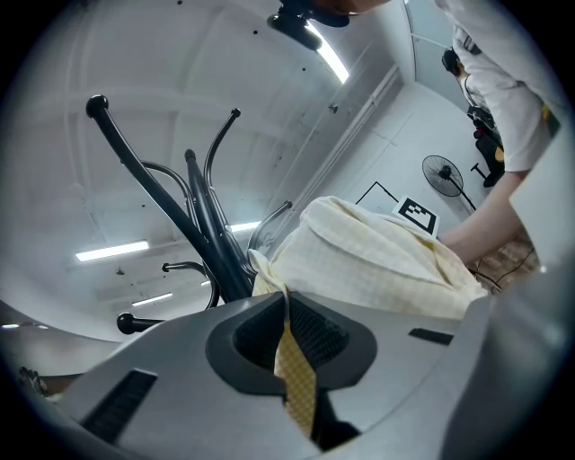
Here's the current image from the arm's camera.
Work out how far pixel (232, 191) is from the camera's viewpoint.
2.93 m
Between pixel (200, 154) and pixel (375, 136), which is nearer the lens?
pixel (200, 154)
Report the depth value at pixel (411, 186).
1.97 m
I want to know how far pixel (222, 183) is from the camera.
2.63 m
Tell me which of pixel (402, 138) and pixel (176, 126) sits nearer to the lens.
pixel (176, 126)
